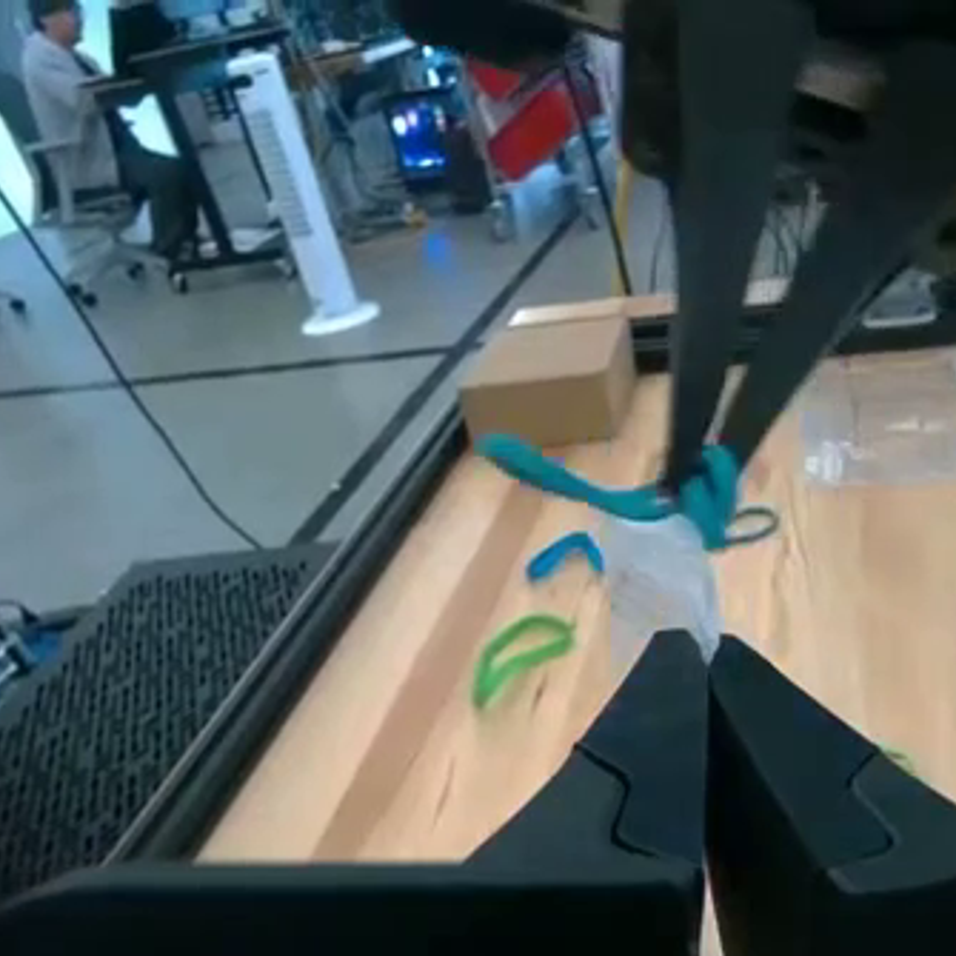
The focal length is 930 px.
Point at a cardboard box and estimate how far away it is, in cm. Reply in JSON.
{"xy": [549, 383], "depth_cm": 62.0}
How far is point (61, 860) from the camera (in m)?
0.60
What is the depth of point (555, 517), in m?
0.56
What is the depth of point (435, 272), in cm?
389.1
